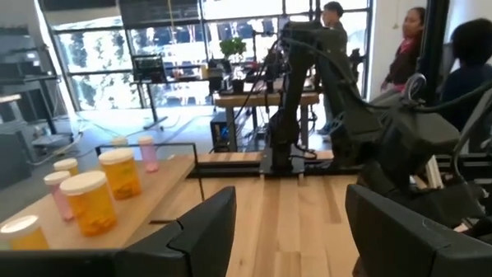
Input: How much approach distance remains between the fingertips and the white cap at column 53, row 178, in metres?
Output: Around 0.200 m
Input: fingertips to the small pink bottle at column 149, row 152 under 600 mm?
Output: Yes
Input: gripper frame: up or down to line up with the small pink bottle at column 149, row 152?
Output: Down
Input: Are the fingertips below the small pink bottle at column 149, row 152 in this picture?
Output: Yes
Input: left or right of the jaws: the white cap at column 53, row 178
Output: Left
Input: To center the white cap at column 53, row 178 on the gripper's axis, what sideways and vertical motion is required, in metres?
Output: Left 0.276 m and down 0.089 m
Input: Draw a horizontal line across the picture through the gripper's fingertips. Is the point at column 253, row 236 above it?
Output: No
